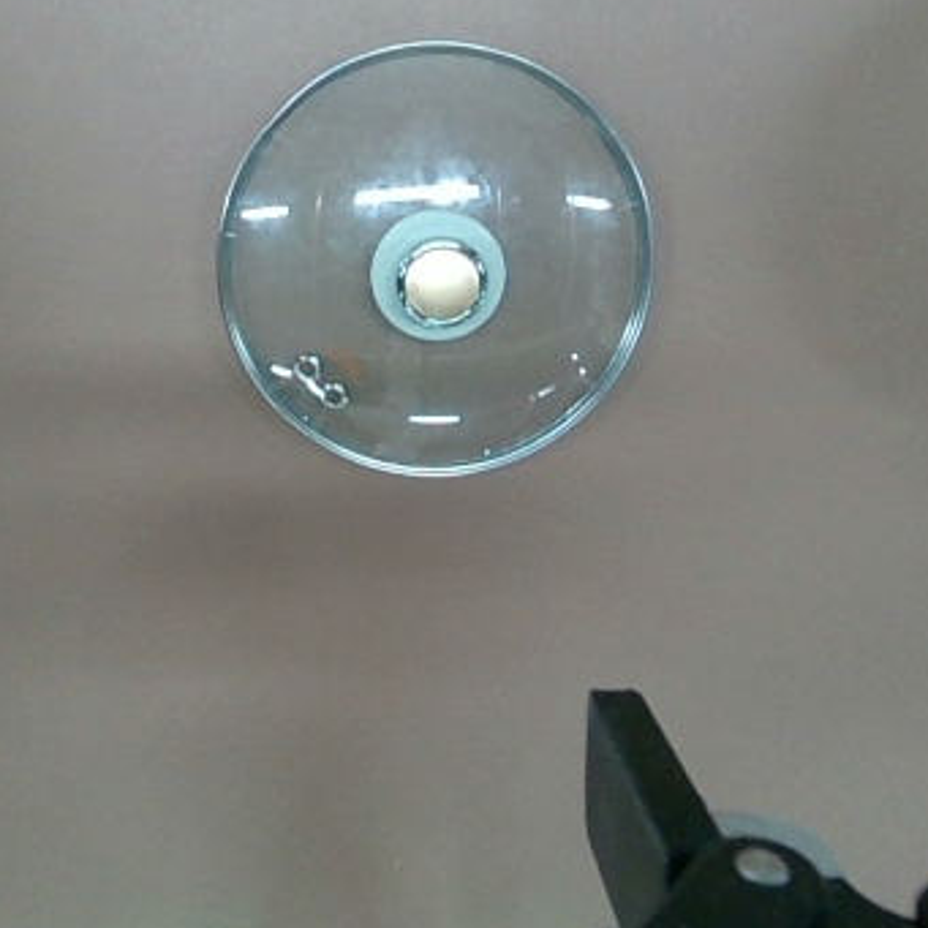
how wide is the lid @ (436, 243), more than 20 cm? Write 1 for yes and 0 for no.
1

